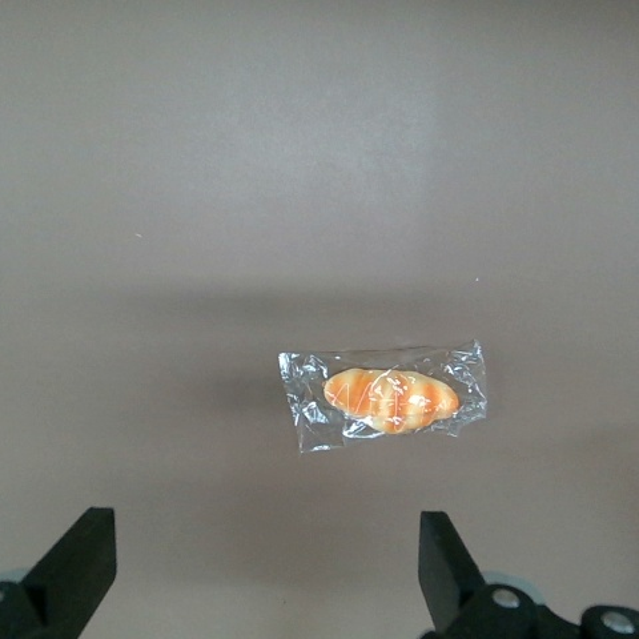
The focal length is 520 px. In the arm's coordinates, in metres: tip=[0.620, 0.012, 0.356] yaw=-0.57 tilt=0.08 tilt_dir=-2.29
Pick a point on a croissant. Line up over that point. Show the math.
Croissant: pixel (400, 400)
Spot straight below the gripper: (291, 290)
Offset right in the image ≈ 0.103 m
Offset up in the image ≈ -0.100 m
Image right, in the arm's axes = (cos(yaw), sin(yaw)) = (cos(-0.57), sin(-0.57)) = (0.842, -0.540)
Image up, in the arm's axes = (-sin(yaw), cos(yaw)) = (0.540, 0.842)
Move = offset right × image right + offset up × image up = 0.103 × (0.842, -0.540) + (-0.100) × (0.540, 0.842) = (0.033, -0.140) m
Goal = tip + move = (0.620, 0.012) + (0.033, -0.140) = (0.653, -0.128) m
Distance to move = √(0.033² + (-0.140)²) = 0.144 m
Lined up already (within 0.02 m)? 0.144 ≥ 0.02, so no
